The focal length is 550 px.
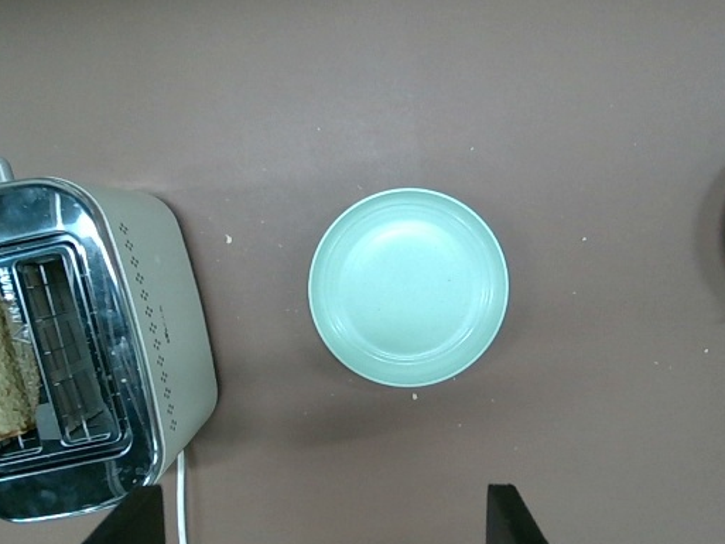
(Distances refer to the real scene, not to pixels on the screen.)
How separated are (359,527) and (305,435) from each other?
11.9 centimetres

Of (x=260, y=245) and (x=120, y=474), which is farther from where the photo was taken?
(x=260, y=245)

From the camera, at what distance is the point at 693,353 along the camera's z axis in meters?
0.57

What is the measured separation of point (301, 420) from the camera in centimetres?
57.7

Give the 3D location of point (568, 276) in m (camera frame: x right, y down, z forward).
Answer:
(0.214, 0.005, 0.566)

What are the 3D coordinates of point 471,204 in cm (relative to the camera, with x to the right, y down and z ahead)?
(11.1, -6.9, 56.0)

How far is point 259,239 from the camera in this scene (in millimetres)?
562

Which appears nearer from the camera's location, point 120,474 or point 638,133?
point 120,474

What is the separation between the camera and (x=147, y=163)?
1.824ft

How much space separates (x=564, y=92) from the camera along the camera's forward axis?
55.2cm

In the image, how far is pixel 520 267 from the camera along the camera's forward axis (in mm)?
565

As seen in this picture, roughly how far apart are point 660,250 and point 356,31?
0.38 m

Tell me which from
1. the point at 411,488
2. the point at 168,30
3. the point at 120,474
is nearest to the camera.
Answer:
the point at 120,474

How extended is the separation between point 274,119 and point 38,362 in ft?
1.01

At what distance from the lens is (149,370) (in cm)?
39.8

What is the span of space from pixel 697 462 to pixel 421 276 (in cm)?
36.4

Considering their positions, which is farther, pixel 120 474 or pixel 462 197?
pixel 462 197

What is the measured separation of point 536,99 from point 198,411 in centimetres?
44.7

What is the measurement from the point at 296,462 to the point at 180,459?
123 millimetres

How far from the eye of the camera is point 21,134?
1.816 feet

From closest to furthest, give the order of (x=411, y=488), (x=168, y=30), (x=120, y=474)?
(x=120, y=474) < (x=168, y=30) < (x=411, y=488)

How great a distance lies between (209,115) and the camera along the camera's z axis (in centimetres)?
55.2

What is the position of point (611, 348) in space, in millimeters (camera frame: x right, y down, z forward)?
(262, 81, 572)
